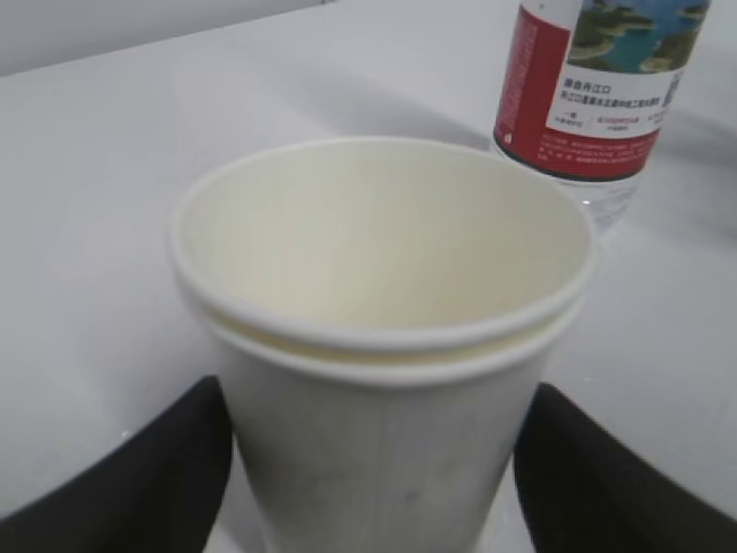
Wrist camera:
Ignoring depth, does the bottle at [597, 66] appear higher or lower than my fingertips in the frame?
Higher
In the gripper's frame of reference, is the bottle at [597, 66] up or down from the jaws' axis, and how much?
6.5 cm up
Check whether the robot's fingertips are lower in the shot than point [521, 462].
No
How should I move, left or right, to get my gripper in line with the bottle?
Right
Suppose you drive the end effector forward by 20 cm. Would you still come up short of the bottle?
No
